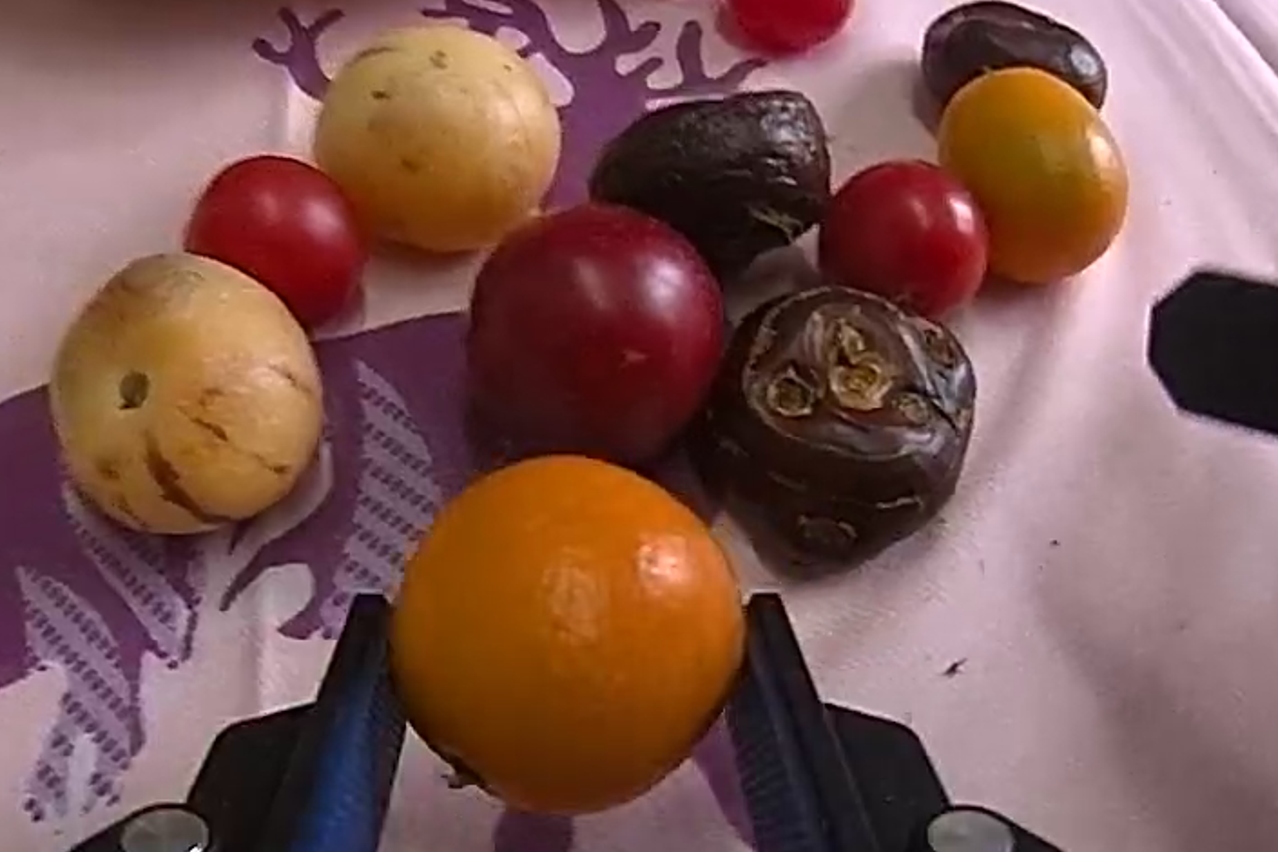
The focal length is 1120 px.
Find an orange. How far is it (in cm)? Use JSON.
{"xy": [562, 629], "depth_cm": 9.9}
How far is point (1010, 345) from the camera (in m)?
0.19
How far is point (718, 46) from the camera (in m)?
0.24
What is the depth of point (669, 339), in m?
0.15
